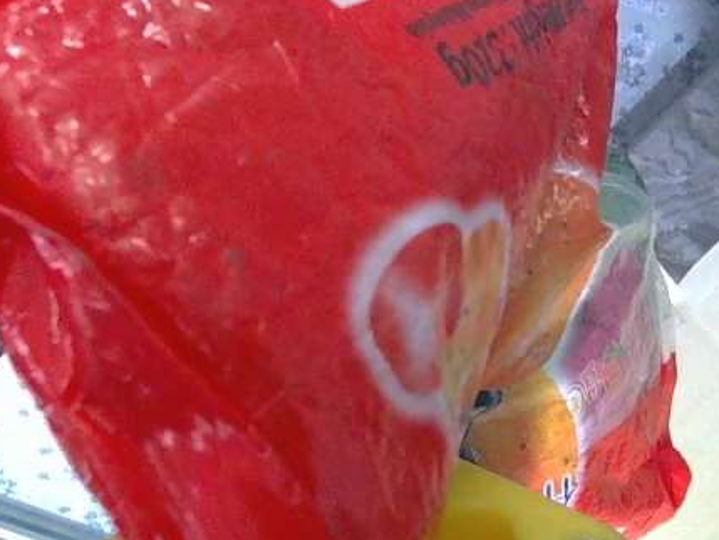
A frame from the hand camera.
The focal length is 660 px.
Q: Give me the depth of the red snack packet at x=201, y=156.
A: about 2.1in
